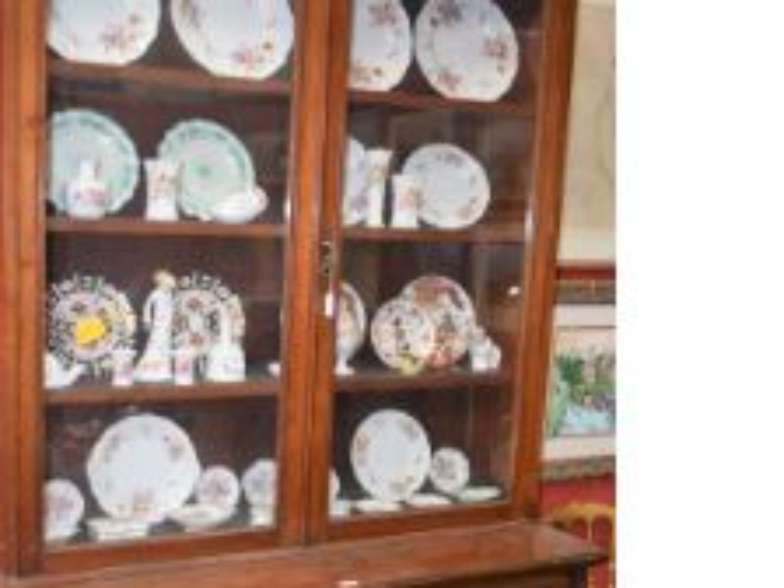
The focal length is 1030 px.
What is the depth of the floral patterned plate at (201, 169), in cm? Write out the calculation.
Opposite edges: (192, 118), (232, 212)
Real span ~ 21.0 cm
Span in the image = sqrt((232 - 192)**2 + (212 - 118)**2) = 102 px
Depth = focal length * real span / span in the image = 1030 * 21.0 / 102 = 212.1 cm
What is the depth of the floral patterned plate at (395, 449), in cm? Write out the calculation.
Opposite edges: (390, 408), (390, 502)
Real span ~ 22.2 cm
Span in the image = 502 - 408 = 94 px
Depth = focal length * real span / span in the image = 1030 * 22.2 / 94 = 243.3 cm
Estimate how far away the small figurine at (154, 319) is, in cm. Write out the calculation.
Opposite edges: (157, 270), (153, 383)
Real span ~ 23.3 cm
Span in the image = sqrt((157 - 153)**2 + (383 - 270)**2) = 113 px
Depth = focal length * real span / span in the image = 1030 * 23.3 / 113 = 212.4 cm
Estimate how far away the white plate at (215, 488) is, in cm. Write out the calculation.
Opposite edges: (221, 465), (221, 518)
Real span ~ 11.4 cm
Span in the image = 518 - 465 = 53 px
Depth = focal length * real span / span in the image = 1030 * 11.4 / 53 = 221.5 cm
